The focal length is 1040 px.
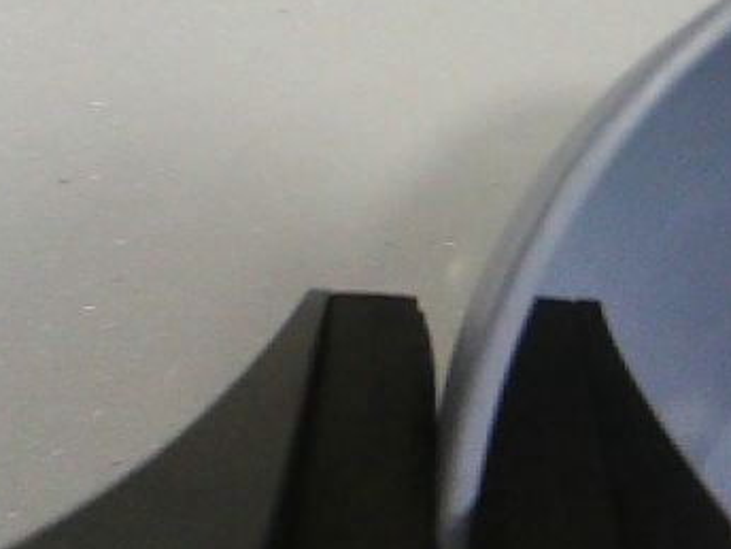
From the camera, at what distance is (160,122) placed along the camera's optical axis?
12.06 inches

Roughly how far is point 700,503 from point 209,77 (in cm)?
24.9

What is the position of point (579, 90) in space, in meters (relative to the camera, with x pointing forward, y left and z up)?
(0.319, -0.067, 0.057)

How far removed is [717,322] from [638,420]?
0.06m

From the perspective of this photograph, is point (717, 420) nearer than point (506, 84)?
Yes

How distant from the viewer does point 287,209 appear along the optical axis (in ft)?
1.01

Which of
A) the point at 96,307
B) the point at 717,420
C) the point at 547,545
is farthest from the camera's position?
the point at 96,307

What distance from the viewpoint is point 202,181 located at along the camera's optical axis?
12.03 inches

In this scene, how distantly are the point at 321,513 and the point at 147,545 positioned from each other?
15mm

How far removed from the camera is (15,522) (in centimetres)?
29.1

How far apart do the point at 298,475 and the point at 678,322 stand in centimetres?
8.1

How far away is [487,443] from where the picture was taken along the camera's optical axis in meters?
0.09

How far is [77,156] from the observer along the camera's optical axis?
0.994 feet

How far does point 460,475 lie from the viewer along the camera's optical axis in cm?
9.2

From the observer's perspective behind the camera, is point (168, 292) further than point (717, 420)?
Yes

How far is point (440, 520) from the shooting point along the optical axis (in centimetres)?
9.0

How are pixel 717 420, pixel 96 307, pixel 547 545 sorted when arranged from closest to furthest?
pixel 547 545 → pixel 717 420 → pixel 96 307

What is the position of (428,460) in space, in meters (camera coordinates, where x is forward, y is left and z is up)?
(0.091, -0.005, -0.016)

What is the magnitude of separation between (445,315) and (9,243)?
0.402 feet

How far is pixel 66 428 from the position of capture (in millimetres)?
295

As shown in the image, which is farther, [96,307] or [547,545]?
[96,307]

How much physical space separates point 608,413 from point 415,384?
0.02m

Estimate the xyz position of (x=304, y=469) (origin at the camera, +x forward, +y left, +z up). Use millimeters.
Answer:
(90, 5, -16)
